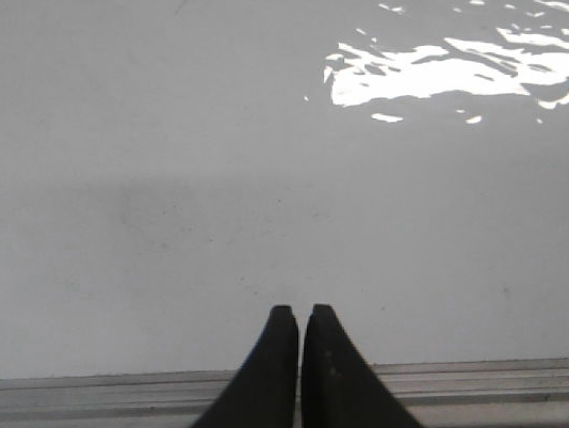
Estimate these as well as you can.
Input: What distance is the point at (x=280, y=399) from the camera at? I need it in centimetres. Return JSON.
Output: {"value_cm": 7.8}
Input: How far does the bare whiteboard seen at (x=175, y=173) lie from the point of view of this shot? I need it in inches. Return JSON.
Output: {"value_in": 6.9}
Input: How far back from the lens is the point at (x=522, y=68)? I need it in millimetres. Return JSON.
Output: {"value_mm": 169}
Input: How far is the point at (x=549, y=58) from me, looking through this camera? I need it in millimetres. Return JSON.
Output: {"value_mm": 169}
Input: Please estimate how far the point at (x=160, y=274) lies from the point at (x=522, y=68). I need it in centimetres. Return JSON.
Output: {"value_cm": 13.5}
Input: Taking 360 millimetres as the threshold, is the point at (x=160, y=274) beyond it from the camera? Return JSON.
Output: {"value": false}
